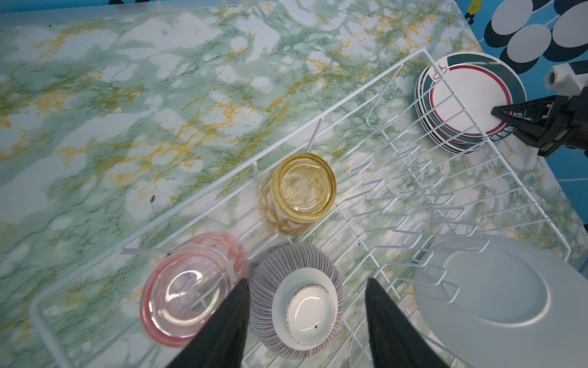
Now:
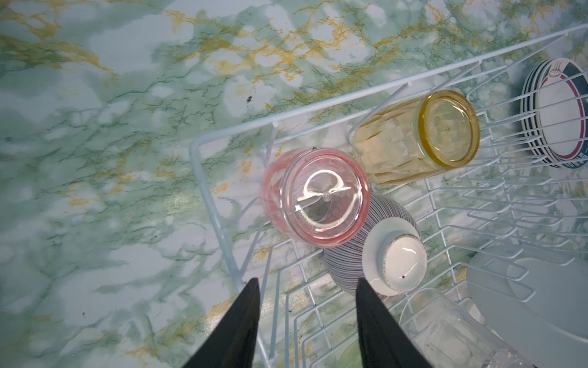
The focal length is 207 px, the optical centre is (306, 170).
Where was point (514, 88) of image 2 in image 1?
[410, 98]
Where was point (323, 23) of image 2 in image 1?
[213, 108]
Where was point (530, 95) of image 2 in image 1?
[418, 101]
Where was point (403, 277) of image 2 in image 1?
[316, 326]
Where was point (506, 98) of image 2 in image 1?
[404, 109]
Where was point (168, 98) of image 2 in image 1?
[69, 227]
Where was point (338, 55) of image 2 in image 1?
[233, 130]
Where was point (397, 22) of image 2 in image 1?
[283, 83]
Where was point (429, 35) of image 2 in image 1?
[316, 83]
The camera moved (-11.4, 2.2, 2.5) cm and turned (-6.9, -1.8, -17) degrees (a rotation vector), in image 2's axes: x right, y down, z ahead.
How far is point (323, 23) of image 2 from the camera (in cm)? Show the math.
Match in image 1: (213, 108)
Lens distortion: small, but non-square pixels can throw off triangulation
Estimated depth ≈ 26.6 cm
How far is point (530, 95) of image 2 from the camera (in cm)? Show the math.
Match in image 1: (418, 101)
Lens distortion: small
Corrected for the turn = (418, 101) rotated by (6.9, 1.8, 17) degrees = (451, 111)
Shift in x = 451 - 530 = -79 px
Pixels from centre = 451 - 306 = 145 px
Depth = (focal length · move right - pixels from centre · move ahead) / shift = (207 · (-11.4) - 145 · 2.5) / (-79) = (-2359.8 - 362.5) / (-79) = -2722.3 / (-79) = 34.5 cm
